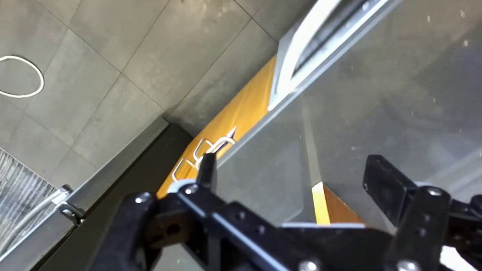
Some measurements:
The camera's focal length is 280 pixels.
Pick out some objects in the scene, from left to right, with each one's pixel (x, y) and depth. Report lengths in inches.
1. gray striped rug: [21, 189], 73.2 in
2. white cable: [320, 12], 15.4 in

